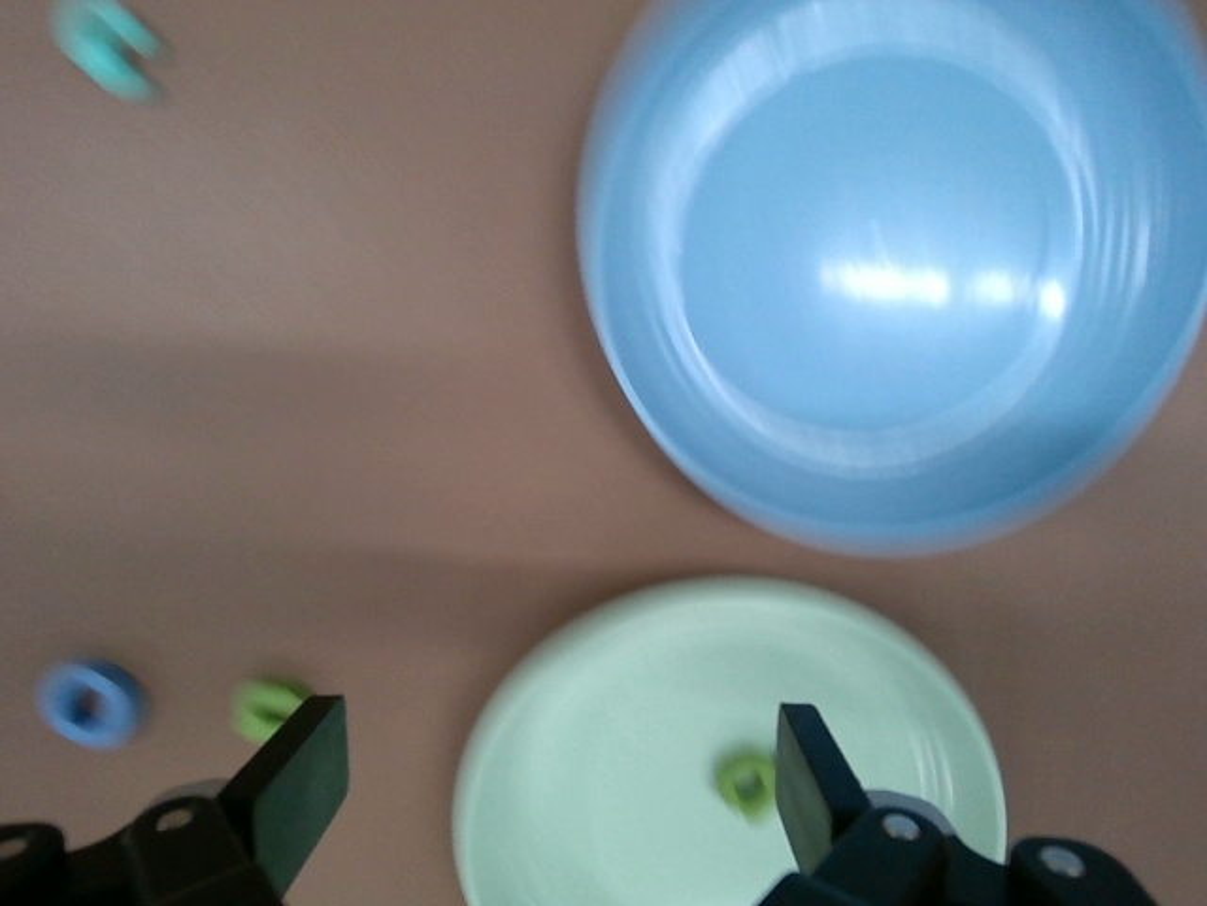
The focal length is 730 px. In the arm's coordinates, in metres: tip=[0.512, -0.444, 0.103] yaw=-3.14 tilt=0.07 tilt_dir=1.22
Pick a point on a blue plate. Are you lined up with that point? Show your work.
Blue plate: pixel (894, 246)
Going straight down, the gripper lands at: (588, 587)
Error right in the picture ≈ 0.104 m
Error up in the picture ≈ 0.119 m
Picture right, in the arm's axes = (cos(yaw), sin(yaw)) = (cos(-3.14), sin(-3.14)) = (-1.000, -0.002)
Picture up, in the arm's axes = (-sin(yaw), cos(yaw)) = (0.002, -1.000)
Move = error right * picture right + error up * picture up = 0.104 * (-1.000, -0.002) + 0.119 * (0.002, -1.000) = (-0.104, -0.119) m
Goal = tip + move = (0.512, -0.444) + (-0.104, -0.119) = (0.408, -0.563) m
Distance to move = sqrt((-0.104)^2 + (-0.119)^2) = 0.158 m
Lined up (within 0.02 m)? 0.158 >= 0.02, so no
